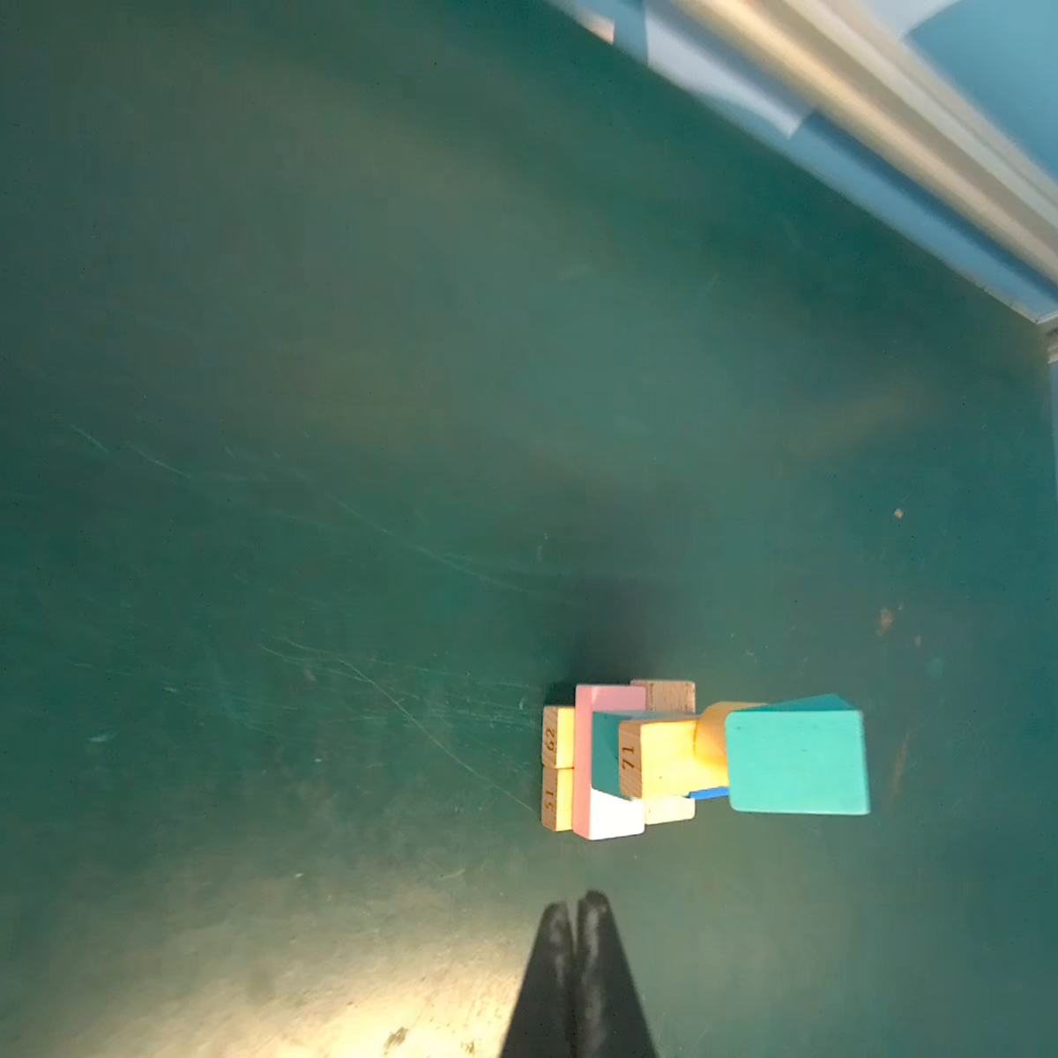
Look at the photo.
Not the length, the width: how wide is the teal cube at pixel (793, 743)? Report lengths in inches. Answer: 1.6 in
